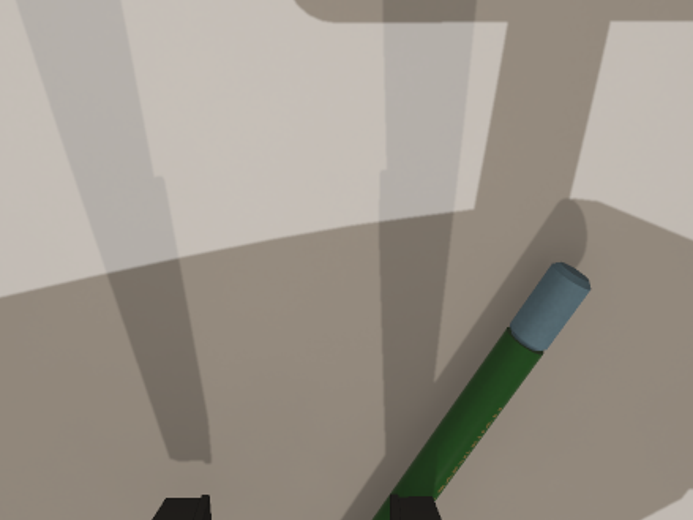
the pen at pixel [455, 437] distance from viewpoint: 12.0 cm
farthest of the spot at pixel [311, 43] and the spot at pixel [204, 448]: the spot at pixel [204, 448]
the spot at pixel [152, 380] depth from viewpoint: 12.4 cm
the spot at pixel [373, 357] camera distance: 12.3 cm
